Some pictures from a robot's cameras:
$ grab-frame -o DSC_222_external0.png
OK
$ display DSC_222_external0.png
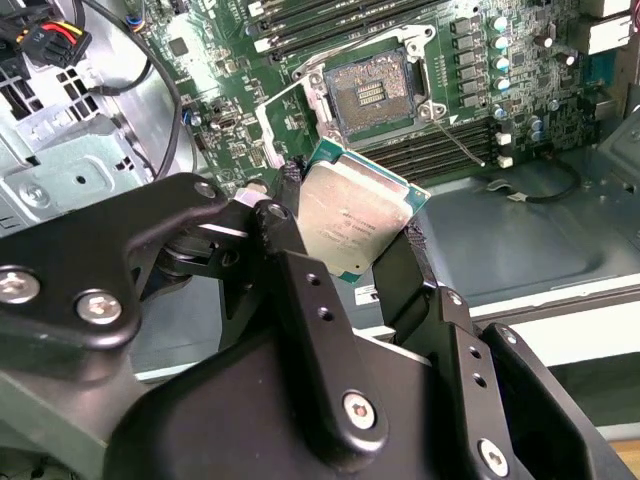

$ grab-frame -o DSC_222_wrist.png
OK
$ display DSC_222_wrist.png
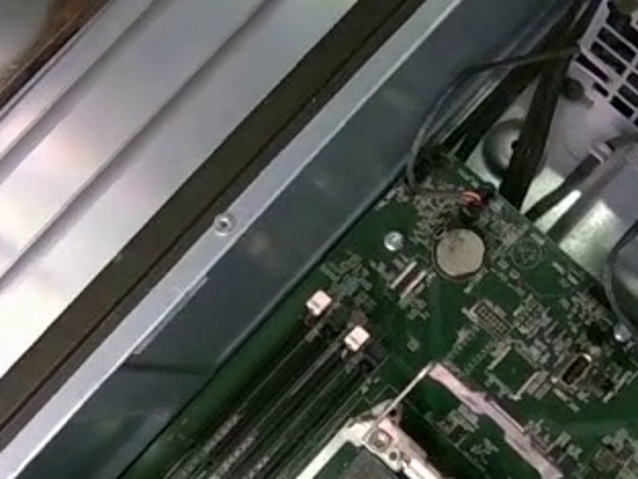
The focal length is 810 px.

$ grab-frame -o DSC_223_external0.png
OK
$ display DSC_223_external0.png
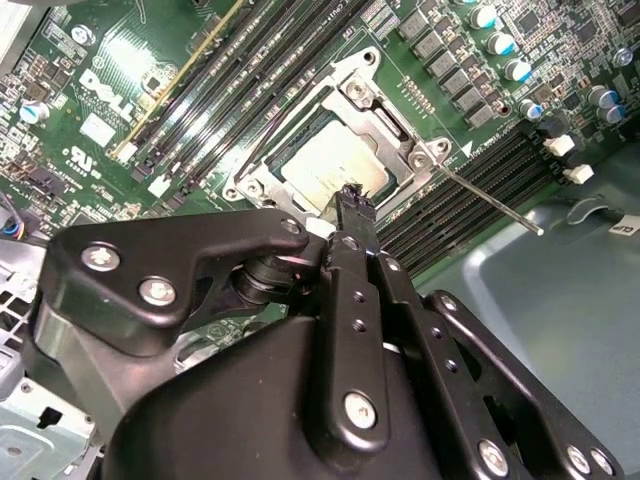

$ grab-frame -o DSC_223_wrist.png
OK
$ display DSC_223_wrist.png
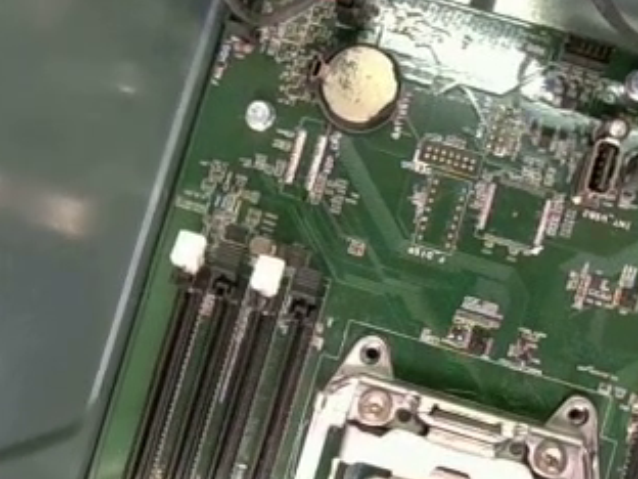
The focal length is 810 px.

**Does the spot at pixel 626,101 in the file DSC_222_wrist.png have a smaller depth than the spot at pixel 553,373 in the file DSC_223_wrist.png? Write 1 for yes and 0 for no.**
0

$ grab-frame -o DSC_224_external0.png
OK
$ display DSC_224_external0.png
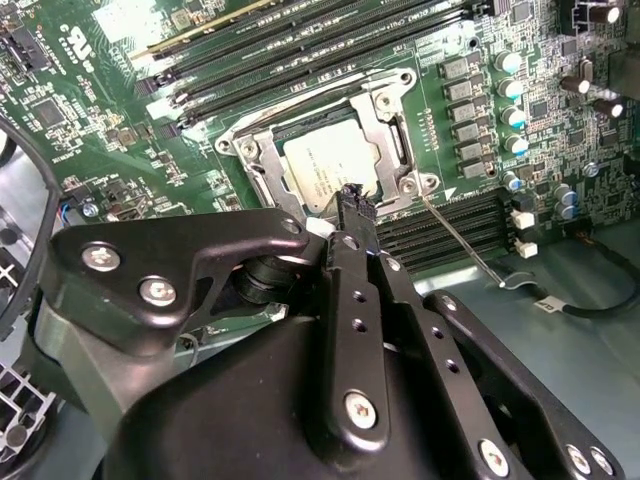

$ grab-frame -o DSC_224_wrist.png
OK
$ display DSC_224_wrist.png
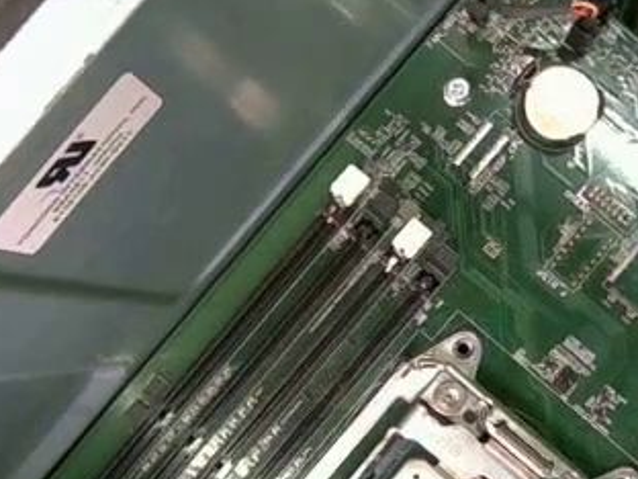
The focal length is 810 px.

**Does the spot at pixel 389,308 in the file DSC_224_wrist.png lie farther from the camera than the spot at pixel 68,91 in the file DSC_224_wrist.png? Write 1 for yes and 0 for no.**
1

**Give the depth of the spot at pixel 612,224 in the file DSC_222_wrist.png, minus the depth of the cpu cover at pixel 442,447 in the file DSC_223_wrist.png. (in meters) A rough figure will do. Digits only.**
0.14

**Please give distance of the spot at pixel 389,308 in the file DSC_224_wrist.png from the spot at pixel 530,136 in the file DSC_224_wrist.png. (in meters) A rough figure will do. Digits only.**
0.06

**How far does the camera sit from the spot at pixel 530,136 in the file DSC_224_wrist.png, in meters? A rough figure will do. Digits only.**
0.22

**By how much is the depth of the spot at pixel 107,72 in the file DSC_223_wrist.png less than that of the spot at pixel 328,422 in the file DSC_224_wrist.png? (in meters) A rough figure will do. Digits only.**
0.05

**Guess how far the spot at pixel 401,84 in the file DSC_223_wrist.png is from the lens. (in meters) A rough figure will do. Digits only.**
0.22

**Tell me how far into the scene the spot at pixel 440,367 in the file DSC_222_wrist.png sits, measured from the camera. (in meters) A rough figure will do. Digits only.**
0.32

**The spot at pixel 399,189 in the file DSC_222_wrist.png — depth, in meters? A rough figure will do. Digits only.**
0.34

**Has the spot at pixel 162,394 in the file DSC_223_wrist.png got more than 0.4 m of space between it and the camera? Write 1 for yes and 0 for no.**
0

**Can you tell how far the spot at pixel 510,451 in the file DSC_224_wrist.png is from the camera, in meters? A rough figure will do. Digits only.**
0.20

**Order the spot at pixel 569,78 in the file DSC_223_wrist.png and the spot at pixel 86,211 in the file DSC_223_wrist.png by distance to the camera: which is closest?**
spot at pixel 86,211 in the file DSC_223_wrist.png

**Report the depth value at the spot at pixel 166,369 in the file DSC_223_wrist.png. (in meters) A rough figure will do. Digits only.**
0.21

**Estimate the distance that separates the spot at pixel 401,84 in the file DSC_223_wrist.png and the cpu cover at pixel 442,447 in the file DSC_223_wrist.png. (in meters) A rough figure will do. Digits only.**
0.09

